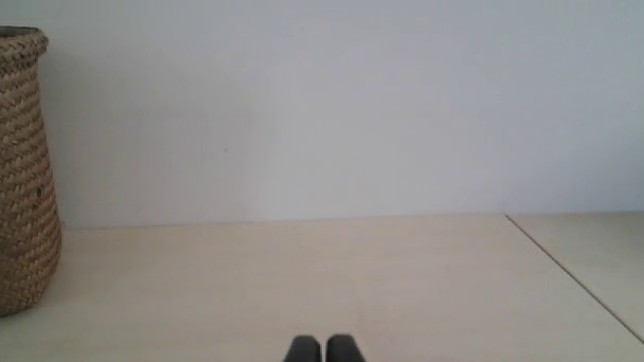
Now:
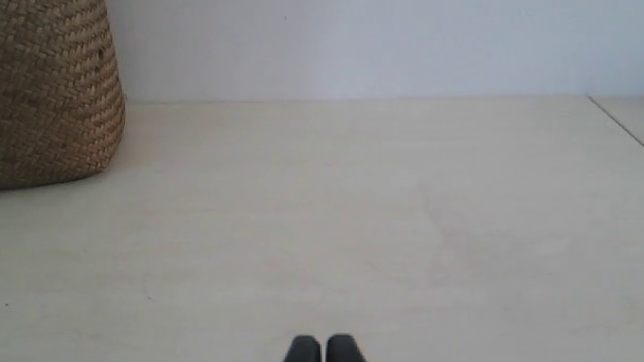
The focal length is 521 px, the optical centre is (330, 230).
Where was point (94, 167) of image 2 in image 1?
[25, 303]
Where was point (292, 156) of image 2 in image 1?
[232, 280]
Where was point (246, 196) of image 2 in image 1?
[184, 326]
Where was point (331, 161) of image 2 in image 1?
[269, 284]
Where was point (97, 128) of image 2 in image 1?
[31, 264]
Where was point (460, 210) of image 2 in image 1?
[394, 331]
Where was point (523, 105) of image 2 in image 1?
[448, 223]
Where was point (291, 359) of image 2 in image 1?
on the gripper
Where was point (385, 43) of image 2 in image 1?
[318, 171]
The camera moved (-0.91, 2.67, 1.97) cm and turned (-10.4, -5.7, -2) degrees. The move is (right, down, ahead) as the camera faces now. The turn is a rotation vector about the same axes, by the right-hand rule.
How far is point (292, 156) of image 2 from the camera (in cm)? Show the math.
Match in image 1: (232, 280)
Lens distortion: small
With the camera's turn undone = (232, 280) rotated by (10.4, 5.7, 2) degrees = (285, 183)
Disparity in y = 183 − 156 = 27 px
Pixels from centre = 183 − 230 = -47 px
Depth = (focal length × move down − pixels from centre × move ahead) ÷ disparity = (521 × 2.67 − (-47) × 1.97) ÷ 27 = (1391.07 − (-92.59)) ÷ 27 = 1483.66 ÷ 27 = 55.0 cm
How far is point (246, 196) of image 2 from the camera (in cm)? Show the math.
Match in image 1: (184, 326)
Lens distortion: small
With the camera's turn undone = (184, 326) rotated by (10.4, 5.7, 2) degrees = (239, 225)
Disparity in y = 225 − 196 = 29 px
Pixels from centre = 225 − 230 = -5 px
Depth = (focal length × move down − pixels from centre × move ahead) ÷ disparity = (521 × 2.67 − (-5) × 1.97) ÷ 29 = (1391.07 − (-9.85)) ÷ 29 = 1400.92 ÷ 29 = 48.3 cm
